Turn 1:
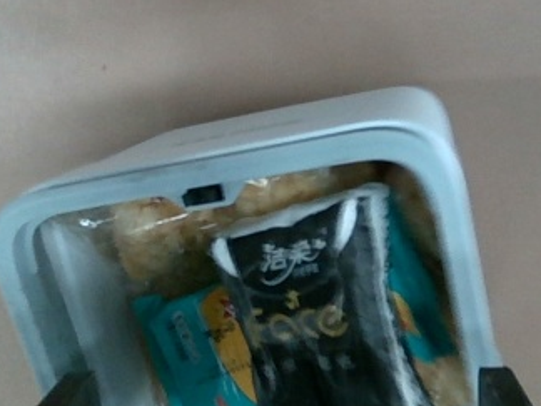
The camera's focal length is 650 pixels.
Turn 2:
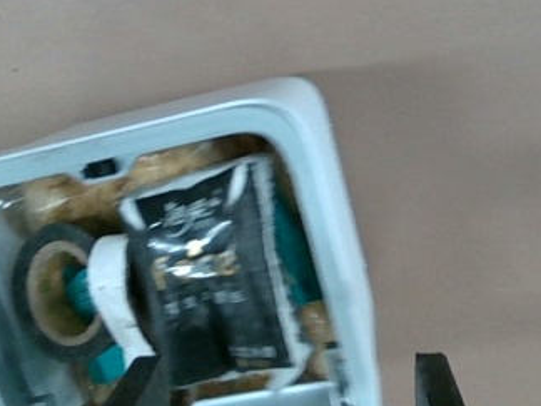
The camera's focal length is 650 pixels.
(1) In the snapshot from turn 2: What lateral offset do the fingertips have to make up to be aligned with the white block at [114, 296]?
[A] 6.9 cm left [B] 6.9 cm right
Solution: A
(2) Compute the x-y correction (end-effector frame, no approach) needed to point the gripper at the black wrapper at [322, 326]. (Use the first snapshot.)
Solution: 0.8 cm right / 0.1 cm up
